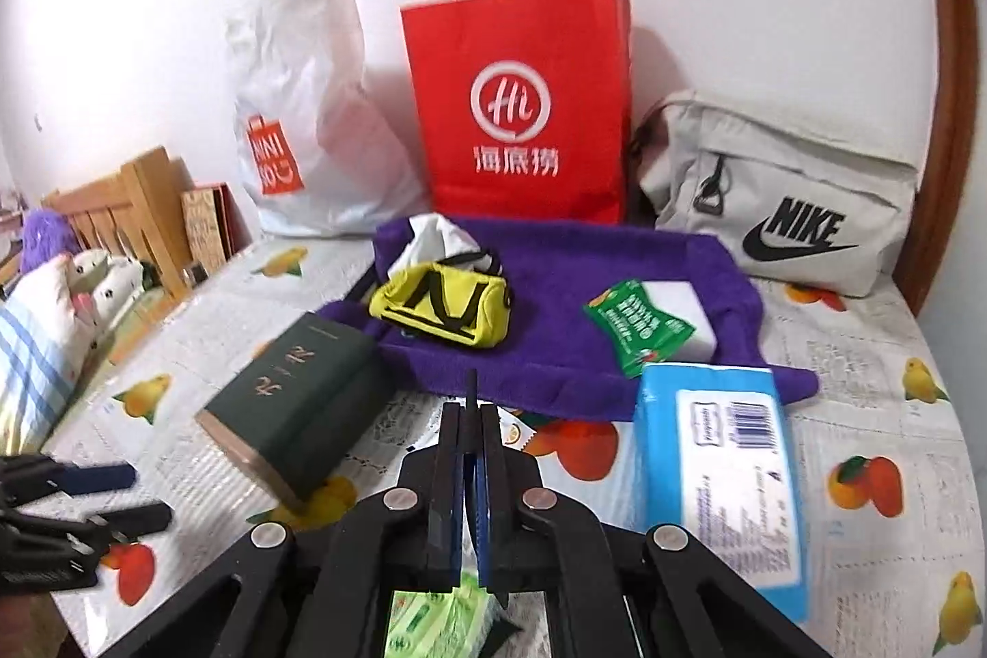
Q: After a quarter turn counterclockwise, is the green-and-white packet at pixel (x=645, y=322) below or above the yellow pouch?
(A) above (B) below
A: A
Q: Which way should the wrist camera pan, left or right, to push the blue wipes pack out of the image soonest?
(A) right (B) left
A: B
